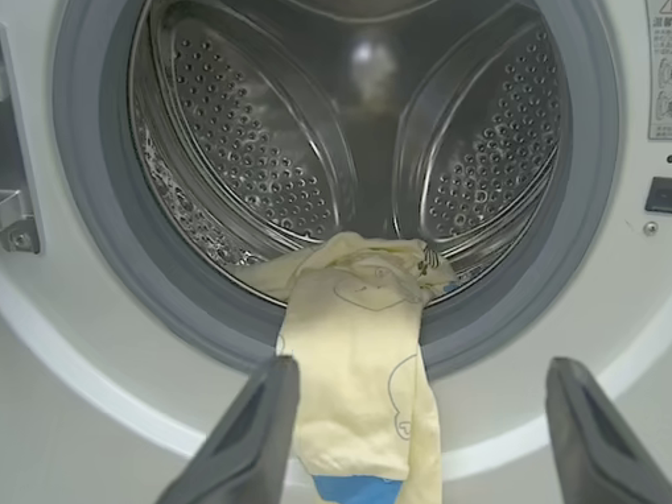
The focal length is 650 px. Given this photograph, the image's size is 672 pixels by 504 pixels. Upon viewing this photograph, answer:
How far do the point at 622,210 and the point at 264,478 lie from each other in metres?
0.349

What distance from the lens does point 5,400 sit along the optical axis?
47.2 cm

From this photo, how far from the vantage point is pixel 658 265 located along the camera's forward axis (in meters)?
0.387

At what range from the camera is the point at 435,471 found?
0.445 m

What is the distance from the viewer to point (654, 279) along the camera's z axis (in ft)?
1.280

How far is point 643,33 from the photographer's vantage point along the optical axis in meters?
0.335

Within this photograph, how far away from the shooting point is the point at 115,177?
0.420 m

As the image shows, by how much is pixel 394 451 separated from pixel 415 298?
0.113 m

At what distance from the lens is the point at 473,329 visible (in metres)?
0.427

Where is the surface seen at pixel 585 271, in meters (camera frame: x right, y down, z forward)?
(0.159, 0.013, 0.401)

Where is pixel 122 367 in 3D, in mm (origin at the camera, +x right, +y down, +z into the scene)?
(-152, 84, 473)

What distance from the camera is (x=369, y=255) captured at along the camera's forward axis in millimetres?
603

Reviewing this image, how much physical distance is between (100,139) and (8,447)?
25.3 cm

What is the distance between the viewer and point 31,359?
0.454 metres

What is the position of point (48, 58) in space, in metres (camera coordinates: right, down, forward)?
(-0.161, -0.107, 0.382)

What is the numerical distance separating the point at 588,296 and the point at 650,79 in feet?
0.463

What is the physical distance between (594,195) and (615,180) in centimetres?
1.6

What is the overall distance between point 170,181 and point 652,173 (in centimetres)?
33.2
